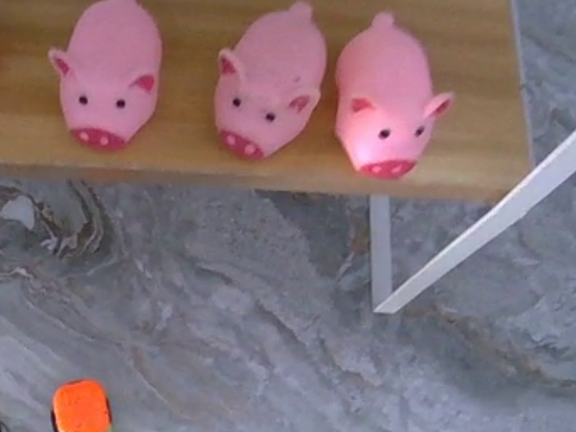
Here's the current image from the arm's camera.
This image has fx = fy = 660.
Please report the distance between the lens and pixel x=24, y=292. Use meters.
It's roughly 0.351 m from the lens.

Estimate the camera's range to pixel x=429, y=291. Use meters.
The depth is 0.392 m.

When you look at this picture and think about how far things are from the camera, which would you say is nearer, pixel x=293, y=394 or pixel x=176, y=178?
Should be pixel x=176, y=178.

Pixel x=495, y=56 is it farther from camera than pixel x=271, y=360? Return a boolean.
False

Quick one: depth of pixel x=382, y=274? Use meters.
Somewhere near 0.389 m.

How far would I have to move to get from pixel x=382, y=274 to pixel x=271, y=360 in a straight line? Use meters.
About 0.083 m, straight-line.

